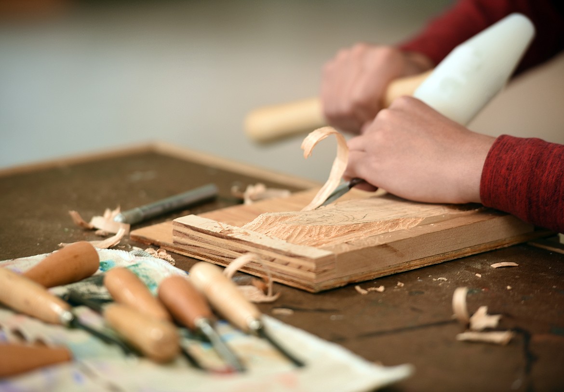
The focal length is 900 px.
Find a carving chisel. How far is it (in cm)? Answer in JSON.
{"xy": [233, 303], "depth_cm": 63.3}
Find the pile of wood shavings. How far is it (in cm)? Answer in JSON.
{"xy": [477, 322], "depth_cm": 65.5}
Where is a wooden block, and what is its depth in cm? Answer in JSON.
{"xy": [340, 236], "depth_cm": 75.1}
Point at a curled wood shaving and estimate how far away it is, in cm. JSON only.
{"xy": [335, 166], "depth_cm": 88.1}
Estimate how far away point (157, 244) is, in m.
0.81
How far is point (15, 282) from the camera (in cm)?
65.0
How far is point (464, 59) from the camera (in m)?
0.93
